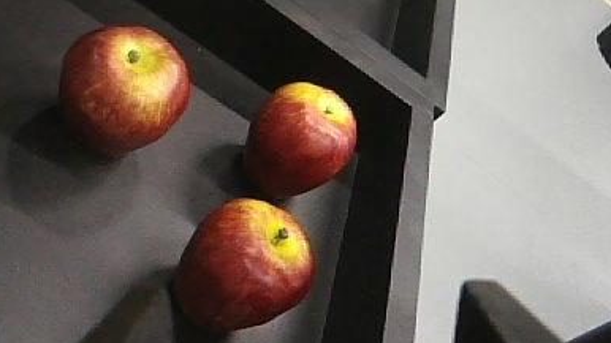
Q: How far is the brighter red apple at pixel column 125, row 82 displaced sideways from the gripper fingers?
A: left 111 mm
Q: From the tips of the fingers, how far forward along the approach axis is the brighter red apple at pixel column 125, row 82?
A: 352 mm
